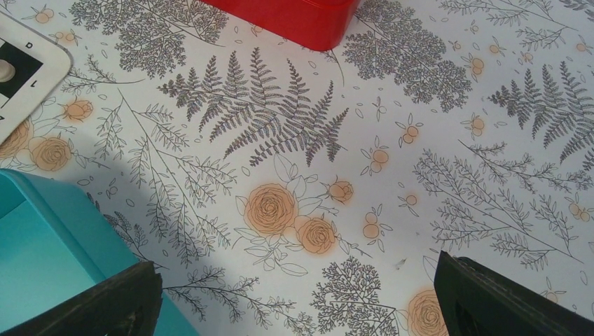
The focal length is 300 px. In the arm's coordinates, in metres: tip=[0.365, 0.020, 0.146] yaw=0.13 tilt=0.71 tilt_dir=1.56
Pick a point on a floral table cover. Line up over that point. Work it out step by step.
Floral table cover: pixel (420, 174)
Spot straight below the gripper: (285, 261)
Gap right in the image ≈ 0.111 m
Gap up in the image ≈ 0.068 m
Image right, in the arm's axes = (cos(yaw), sin(yaw)) = (cos(0.13), sin(0.13)) = (0.992, 0.130)
Image up, in the arm's axes = (-sin(yaw), cos(yaw)) = (-0.130, 0.992)
Move = gap right × image right + gap up × image up = 0.111 × (0.992, 0.130) + 0.068 × (-0.130, 0.992) = (0.101, 0.082) m
Target = tip + move = (0.365, 0.020) + (0.101, 0.082) = (0.466, 0.102) m
Length of the move = √(0.101² + 0.082²) = 0.130 m
Lined up before the move (within 0.02 m)? 0.130 ≥ 0.02, so no
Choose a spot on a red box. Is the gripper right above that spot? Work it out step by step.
Red box: pixel (294, 20)
Spot straight below the gripper: (285, 261)
Gap right in the image ≈ 0.003 m
Gap up in the image ≈ 0.185 m
Image right, in the arm's axes = (cos(yaw), sin(yaw)) = (cos(0.13), sin(0.13)) = (0.992, 0.130)
Image up, in the arm's axes = (-sin(yaw), cos(yaw)) = (-0.130, 0.992)
Move = gap right × image right + gap up × image up = 0.003 × (0.992, 0.130) + 0.185 × (-0.130, 0.992) = (-0.021, 0.184) m
Target = tip + move = (0.365, 0.020) + (-0.021, 0.184) = (0.344, 0.204) m
Length of the move = √((-0.021)² + 0.184²) = 0.185 m
Lined up (within 0.02 m)? 0.185 ≥ 0.02, so no
